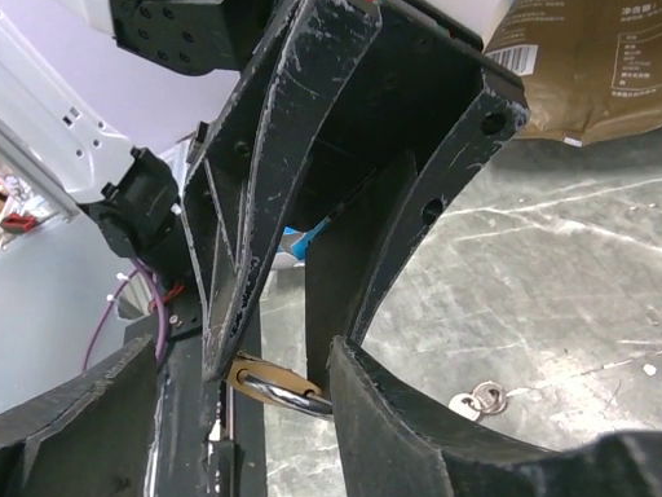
Question: In the approach direction, what's the distance between the fingertips and the brown bag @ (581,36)? Use cm.
Answer: 32.8 centimeters

Question: L/R offset to the brown bag from the tips? Use cm.
Answer: right: 25.7 centimeters

